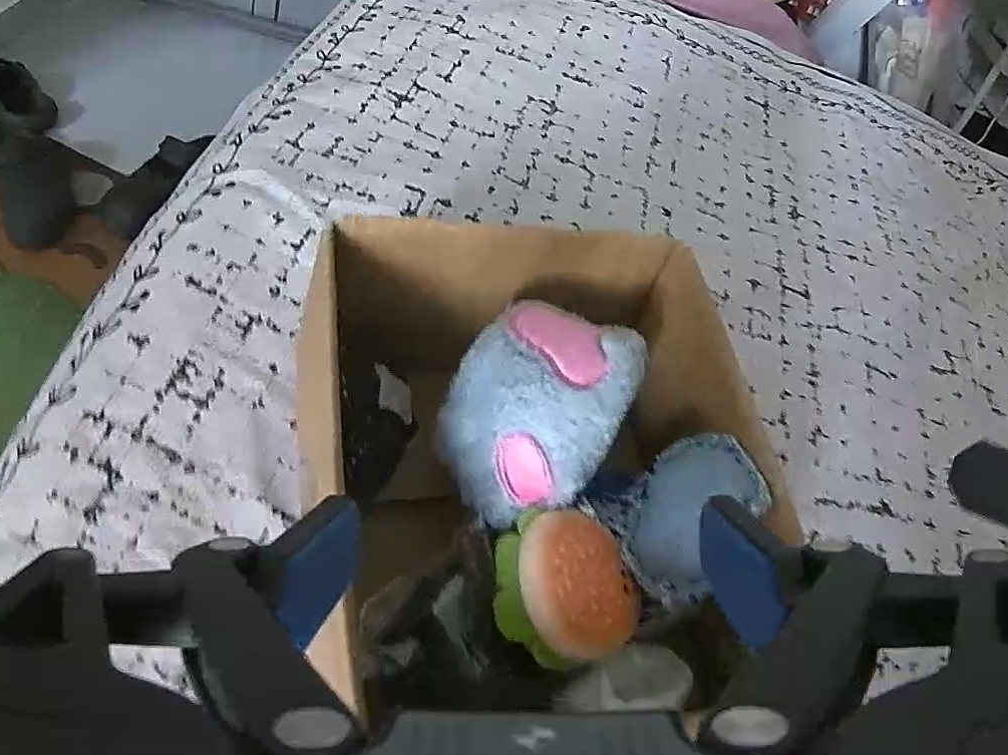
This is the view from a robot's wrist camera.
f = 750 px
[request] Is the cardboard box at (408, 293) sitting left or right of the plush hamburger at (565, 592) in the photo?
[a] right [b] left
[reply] b
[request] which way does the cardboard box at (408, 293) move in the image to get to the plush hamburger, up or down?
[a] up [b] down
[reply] b
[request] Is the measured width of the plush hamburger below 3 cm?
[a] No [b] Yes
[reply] a
